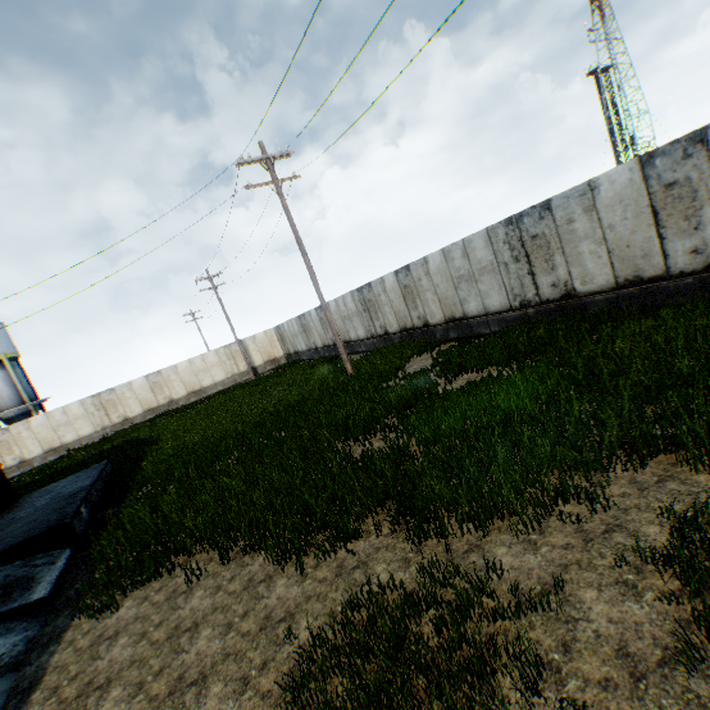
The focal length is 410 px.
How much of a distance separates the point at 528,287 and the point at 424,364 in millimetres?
4414

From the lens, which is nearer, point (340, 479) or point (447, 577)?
point (447, 577)

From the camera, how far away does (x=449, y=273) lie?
16240 millimetres

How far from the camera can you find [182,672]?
14.1 ft

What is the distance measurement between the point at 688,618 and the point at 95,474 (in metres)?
16.8

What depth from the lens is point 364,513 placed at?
602cm

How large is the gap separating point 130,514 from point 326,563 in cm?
660

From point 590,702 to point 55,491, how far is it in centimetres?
1709

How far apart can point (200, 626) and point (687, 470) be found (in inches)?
235

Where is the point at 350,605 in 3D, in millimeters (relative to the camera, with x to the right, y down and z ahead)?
(-42, 2558, 4055)

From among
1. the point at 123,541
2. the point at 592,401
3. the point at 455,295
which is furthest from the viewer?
the point at 455,295

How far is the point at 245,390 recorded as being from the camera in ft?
89.2

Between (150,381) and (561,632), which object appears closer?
(561,632)

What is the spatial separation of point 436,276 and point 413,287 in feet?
5.86

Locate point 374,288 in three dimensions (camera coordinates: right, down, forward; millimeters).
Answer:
(1063, -3374, 21432)

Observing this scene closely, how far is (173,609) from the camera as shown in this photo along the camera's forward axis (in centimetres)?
555

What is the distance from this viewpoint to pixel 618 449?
4.85 m

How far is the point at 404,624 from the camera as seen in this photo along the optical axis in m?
3.68

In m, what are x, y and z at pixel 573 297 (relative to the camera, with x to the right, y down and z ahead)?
(6.48, -1.67, 12.06)

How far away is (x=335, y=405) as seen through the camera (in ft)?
41.6

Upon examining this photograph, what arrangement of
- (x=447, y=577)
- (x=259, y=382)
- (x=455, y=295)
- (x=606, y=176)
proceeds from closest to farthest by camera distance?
(x=447, y=577) → (x=606, y=176) → (x=455, y=295) → (x=259, y=382)

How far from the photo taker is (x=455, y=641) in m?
3.22
